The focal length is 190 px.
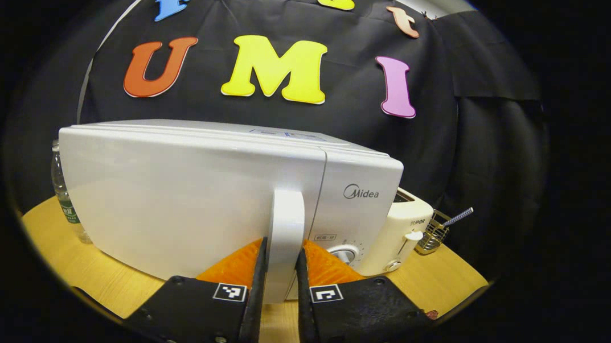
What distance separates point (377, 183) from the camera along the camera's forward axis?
0.132 metres

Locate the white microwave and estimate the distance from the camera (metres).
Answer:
(179, 197), 0.106 metres

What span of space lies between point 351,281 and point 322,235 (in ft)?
0.195

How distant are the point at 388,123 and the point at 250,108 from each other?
0.482 metres

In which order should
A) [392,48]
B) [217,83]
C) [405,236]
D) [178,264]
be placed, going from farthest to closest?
[392,48]
[217,83]
[405,236]
[178,264]

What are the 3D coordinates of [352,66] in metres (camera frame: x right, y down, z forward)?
(0.181, -0.417, 0.530)

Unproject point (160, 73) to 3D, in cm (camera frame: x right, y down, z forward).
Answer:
(-50.2, -39.1, 39.6)

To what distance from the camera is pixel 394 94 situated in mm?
568

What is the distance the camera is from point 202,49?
42.7 cm

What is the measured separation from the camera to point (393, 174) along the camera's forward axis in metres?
0.134

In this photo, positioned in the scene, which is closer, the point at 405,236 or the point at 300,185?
the point at 300,185

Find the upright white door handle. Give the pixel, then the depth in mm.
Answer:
(286,226), 106 mm

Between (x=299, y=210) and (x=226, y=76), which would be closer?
(x=299, y=210)

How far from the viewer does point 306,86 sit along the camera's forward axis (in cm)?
54.2

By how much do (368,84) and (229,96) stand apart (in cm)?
48.1

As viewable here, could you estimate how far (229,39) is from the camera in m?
0.445

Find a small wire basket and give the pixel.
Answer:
(431, 232)

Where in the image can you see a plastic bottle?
[60,197]

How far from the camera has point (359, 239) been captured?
15.0cm

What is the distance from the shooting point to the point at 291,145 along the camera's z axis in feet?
0.389

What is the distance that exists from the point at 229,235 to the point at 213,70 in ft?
1.996
